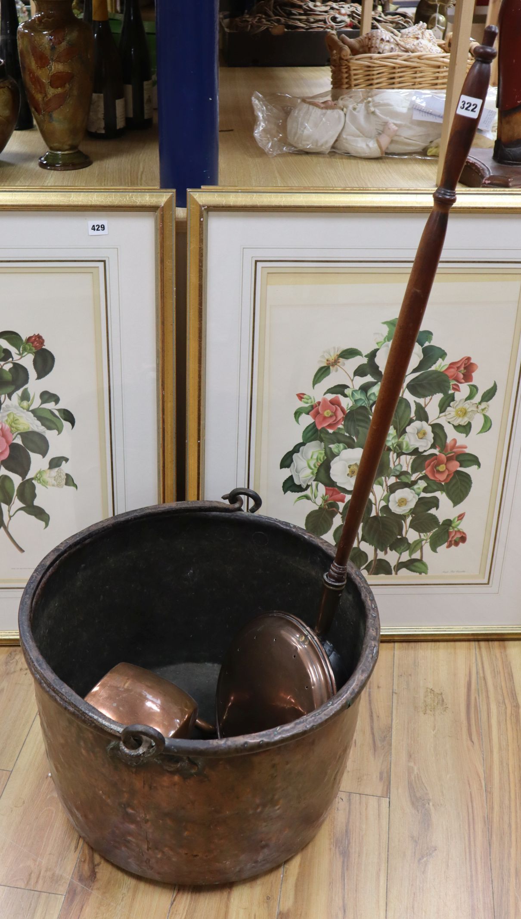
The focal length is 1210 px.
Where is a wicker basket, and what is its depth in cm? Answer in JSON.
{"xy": [386, 69], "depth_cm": 210.2}
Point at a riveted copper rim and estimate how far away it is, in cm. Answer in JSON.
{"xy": [178, 744], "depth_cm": 161.9}
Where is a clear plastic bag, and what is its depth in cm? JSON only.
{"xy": [358, 122], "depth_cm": 206.1}
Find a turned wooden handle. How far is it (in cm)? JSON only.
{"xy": [412, 320], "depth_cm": 161.7}
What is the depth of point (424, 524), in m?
2.226
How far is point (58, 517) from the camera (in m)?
2.175
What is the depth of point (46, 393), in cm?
206.4
